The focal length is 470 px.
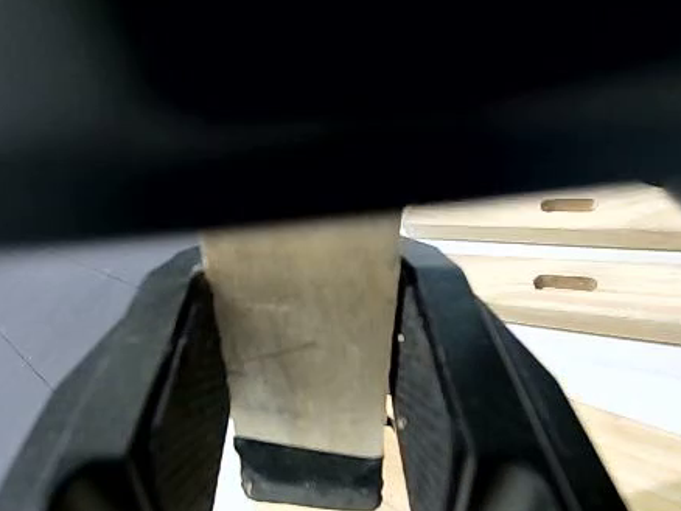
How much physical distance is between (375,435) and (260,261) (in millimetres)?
42

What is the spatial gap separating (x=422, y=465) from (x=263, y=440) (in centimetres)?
3.6

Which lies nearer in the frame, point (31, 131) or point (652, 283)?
point (31, 131)

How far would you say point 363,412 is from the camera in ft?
0.284

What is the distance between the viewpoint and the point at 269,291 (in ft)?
0.243

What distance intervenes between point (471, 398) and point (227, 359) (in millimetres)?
43

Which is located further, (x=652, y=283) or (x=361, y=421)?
(x=652, y=283)

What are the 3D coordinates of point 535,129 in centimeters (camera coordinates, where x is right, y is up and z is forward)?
(2.0, 1.3, 4.7)

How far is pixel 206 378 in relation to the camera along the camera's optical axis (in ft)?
0.241

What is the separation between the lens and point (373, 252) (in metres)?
0.070

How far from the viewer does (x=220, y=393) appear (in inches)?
3.20

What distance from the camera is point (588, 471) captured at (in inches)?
2.16

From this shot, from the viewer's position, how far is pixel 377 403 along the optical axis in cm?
8.5

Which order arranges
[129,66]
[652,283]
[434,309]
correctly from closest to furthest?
[129,66] → [434,309] → [652,283]

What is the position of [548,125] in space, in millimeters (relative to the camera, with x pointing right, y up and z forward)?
(21, 13, 48)

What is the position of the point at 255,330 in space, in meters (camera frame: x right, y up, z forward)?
(-0.014, -0.012, 0.078)

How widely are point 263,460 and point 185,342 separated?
0.136ft

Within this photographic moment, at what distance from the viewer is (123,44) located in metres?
0.044

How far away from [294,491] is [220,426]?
2.8 centimetres

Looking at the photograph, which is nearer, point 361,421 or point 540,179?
point 540,179

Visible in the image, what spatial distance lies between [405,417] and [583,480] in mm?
28

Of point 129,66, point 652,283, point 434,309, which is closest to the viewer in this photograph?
point 129,66

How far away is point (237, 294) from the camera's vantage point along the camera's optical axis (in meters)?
0.075
